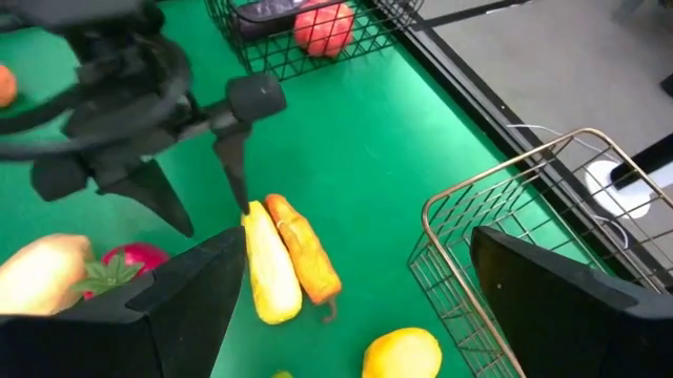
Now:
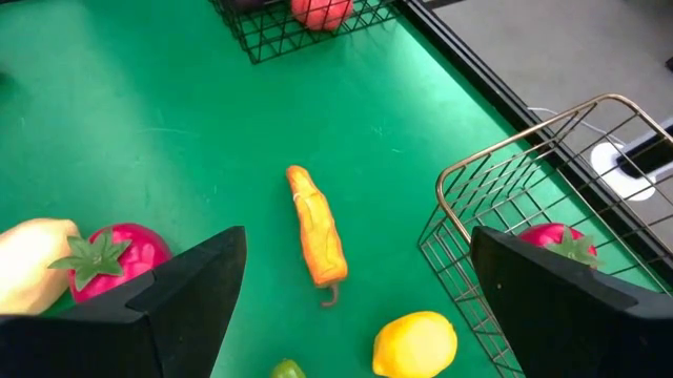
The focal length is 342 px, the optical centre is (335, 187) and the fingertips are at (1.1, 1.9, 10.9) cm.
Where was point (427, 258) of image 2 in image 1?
[416, 277]
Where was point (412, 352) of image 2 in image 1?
[400, 364]
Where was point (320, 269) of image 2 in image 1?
[315, 288]
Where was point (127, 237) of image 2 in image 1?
[139, 260]
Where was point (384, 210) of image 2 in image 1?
[375, 231]
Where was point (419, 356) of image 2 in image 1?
[405, 369]
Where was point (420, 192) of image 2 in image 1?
[410, 215]
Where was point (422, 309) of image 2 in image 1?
[409, 325]
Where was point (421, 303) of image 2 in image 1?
[408, 320]
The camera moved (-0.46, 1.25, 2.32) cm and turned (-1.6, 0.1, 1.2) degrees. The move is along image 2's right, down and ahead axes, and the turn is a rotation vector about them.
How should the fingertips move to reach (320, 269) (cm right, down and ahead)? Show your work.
In image 1: (315, 288)
Lens distortion: small
Without the rotation = (315, 288) rotated by (1.6, -0.1, -1.2) degrees = (317, 278)
Disparity in y = 278 - 269 = 9 px, too small to triangulate
Estimated depth ~ 28.3 cm
Right of the camera = (x - centre x) * depth / focal length = (320 - 335) * 28.3 / 342 = -1.2 cm
Down from the camera = (y - centre y) * depth / focal length = (269 - 187) * 28.3 / 342 = 6.8 cm
From the fingertips = (right, down, depth) - fingertips = (-1.2, 6.8, 28.3) - (1.1, 1.9, 10.9) = (-2.3, 4.9, 17.4) cm
Would closing now pinch that exact spot? no
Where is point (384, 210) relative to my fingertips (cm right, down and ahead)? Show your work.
In image 1: (375, 231)
Lens distortion: small
Without the rotation = (375, 231) rotated by (1.6, -0.1, -1.2) degrees = (375, 220)
Disparity in y = 220 - 210 = 10 px
Pixels from centre = 220 - 187 = 33 px
Depth = (focal length * move down - pixels from centre * move ahead) / disparity = (342 * 1.25 - 33 * 2.32) / 10 = (427.5 - 76.56) / 10 = 350.94 / 10 = 35.1 cm
Right of the camera = (x - centre x) * depth / focal length = (384 - 335) * 35.1 / 342 = 5.0 cm
Down from the camera = (y - centre y) * depth / focal length = (210 - 187) * 35.1 / 342 = 2.4 cm
From the fingertips = (right, down, depth) - fingertips = (5.0, 2.4, 35.1) - (1.1, 1.9, 10.9) = (3.9, 0.5, 24.2) cm
Would closing now pinch that exact spot? no
